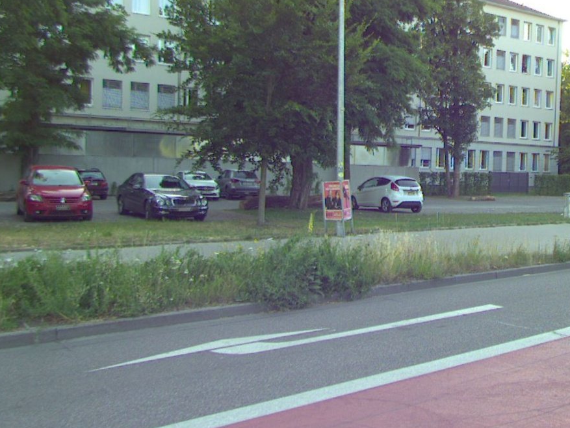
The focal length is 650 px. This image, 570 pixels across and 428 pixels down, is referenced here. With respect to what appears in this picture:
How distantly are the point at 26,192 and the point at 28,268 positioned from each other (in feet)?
41.7

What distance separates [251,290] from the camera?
8.36m

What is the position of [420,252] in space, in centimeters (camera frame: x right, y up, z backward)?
(222, -60, -1030)

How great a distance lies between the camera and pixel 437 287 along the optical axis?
930 cm

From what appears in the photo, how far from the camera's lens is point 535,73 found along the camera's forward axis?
62345 mm

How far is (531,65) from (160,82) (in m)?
37.3

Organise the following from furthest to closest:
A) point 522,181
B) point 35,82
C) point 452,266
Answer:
point 522,181 > point 35,82 > point 452,266

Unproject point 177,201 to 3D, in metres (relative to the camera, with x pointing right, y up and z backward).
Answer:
(-3.14, 0.36, -20.09)

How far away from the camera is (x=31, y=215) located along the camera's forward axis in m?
19.4

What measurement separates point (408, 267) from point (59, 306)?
4918mm

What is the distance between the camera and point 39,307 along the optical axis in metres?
7.23

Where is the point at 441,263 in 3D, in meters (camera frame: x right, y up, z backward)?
(2.46, -0.75, -9.91)

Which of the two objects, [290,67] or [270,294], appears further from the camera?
[290,67]

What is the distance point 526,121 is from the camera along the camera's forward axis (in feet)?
206

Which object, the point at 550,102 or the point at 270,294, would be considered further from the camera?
the point at 550,102

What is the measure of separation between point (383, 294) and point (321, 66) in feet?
28.0

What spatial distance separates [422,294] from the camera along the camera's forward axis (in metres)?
8.67

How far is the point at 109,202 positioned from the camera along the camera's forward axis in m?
28.3

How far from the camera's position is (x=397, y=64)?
22.0m

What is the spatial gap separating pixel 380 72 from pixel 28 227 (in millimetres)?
12782

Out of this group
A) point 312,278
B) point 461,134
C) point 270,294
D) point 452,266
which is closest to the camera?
point 270,294

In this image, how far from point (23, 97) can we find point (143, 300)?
91.7ft

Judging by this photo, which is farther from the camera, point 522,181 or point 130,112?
point 522,181
